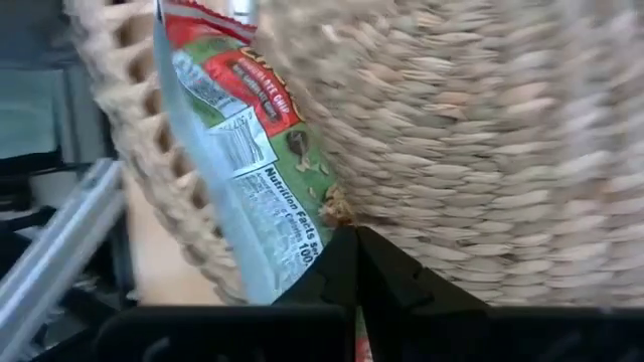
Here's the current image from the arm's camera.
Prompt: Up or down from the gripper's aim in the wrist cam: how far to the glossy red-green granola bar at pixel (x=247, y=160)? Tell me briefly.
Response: Roughly 0.026 metres up.

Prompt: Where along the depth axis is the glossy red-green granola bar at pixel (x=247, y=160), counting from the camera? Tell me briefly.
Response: 0.103 metres, roughly.

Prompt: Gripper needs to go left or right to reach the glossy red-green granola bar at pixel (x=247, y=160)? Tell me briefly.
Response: Left for the glossy red-green granola bar at pixel (x=247, y=160).

